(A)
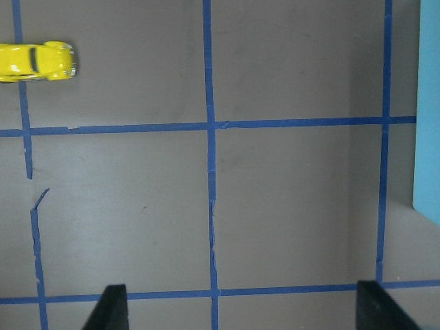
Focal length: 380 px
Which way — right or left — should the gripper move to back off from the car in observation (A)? right
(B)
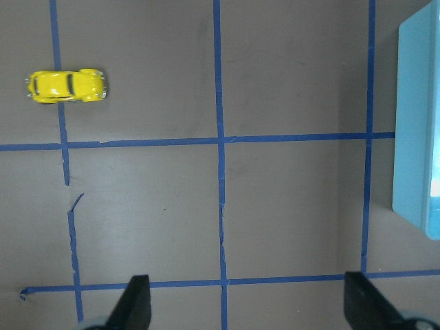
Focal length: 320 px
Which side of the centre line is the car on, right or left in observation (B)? left
